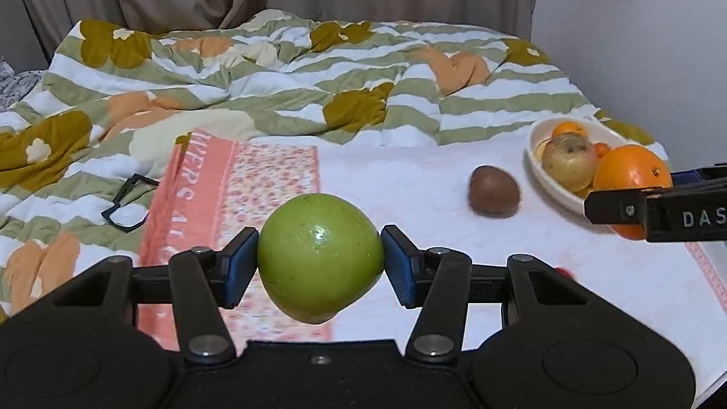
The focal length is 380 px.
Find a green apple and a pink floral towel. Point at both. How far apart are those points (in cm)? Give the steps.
Green apple: pixel (320, 255), depth ≈ 12.5 cm
Pink floral towel: pixel (238, 191), depth ≈ 44.0 cm
Difference in the image plane ≈ 9.7 cm
Depth difference = 44.0 − 12.5 = 31.5 cm
Straight-line distance = √(difference in the image plane² + depth difference²) = √(9.7² + 31.5²) = 33.0 cm
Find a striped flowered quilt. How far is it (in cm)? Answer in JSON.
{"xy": [269, 79], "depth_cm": 99.1}
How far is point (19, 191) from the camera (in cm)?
67.9
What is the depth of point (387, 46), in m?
1.17
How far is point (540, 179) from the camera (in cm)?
40.7
